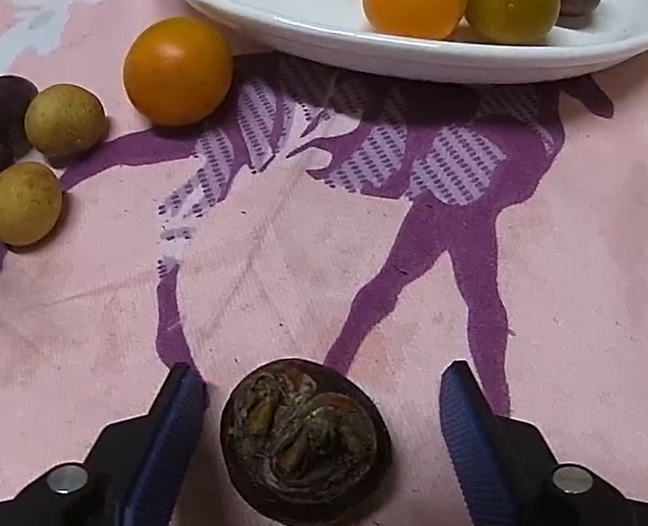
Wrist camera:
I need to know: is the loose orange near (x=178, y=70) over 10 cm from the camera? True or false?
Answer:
True
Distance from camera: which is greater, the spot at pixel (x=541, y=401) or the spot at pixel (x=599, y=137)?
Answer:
spot at pixel (x=599, y=137)
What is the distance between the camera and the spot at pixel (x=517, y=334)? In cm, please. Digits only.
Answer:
13.5
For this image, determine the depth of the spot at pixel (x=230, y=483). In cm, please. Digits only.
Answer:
11.6
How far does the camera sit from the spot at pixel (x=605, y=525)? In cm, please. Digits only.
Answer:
6.5
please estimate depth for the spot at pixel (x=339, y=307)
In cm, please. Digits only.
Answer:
14.2
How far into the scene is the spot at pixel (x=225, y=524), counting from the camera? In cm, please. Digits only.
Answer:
11.1
